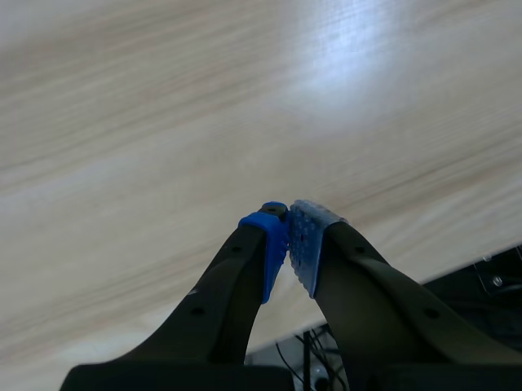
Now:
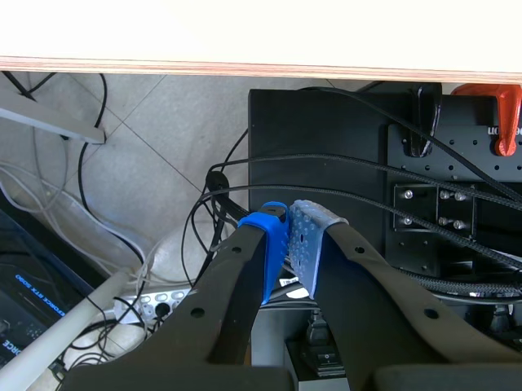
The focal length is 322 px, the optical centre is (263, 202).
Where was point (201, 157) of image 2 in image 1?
hidden
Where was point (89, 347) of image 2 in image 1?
out of view
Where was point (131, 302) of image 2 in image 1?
out of view
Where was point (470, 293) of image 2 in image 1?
out of view
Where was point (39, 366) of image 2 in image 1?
out of view
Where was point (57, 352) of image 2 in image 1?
out of view
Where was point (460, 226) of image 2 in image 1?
out of view
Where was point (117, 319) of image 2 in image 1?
out of view
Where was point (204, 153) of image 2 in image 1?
hidden
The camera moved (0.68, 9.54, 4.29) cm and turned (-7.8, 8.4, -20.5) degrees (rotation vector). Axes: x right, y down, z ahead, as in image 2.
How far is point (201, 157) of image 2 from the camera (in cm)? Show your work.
Same point in image 1: hidden, so can't triangulate
Estimated depth ~ 84.6 cm
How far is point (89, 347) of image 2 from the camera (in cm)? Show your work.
Same point in image 1: out of view, so can't triangulate
Estimated depth ~ 81.9 cm
